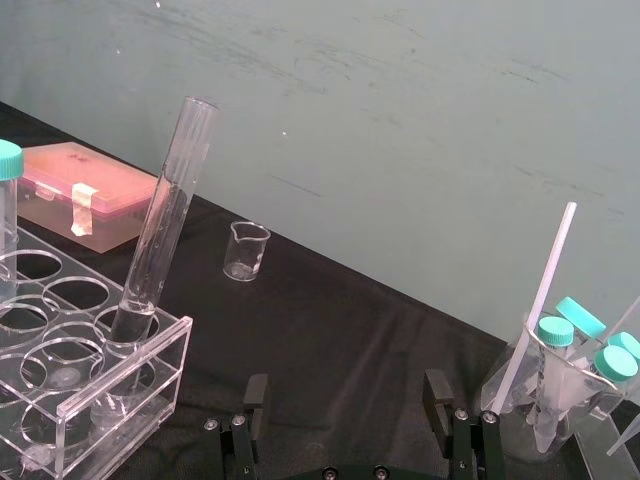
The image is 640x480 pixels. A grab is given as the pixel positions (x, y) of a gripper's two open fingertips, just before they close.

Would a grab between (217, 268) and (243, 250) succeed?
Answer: Yes

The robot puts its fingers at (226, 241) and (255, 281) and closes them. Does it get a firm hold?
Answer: Yes

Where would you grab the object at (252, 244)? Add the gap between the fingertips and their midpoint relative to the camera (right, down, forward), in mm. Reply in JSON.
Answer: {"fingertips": [[218, 254], [266, 266]], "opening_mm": 48, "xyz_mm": [-80, 14, 390]}

